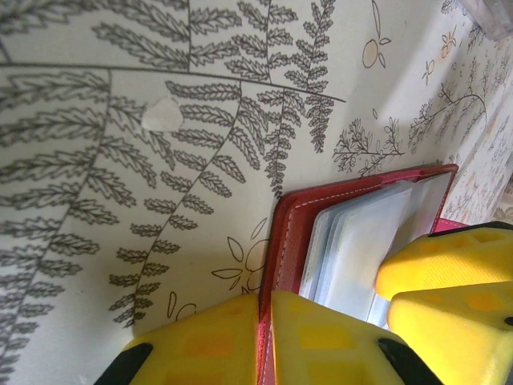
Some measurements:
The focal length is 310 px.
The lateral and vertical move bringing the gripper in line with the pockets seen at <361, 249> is 3.7 cm to the right and 0.1 cm up.
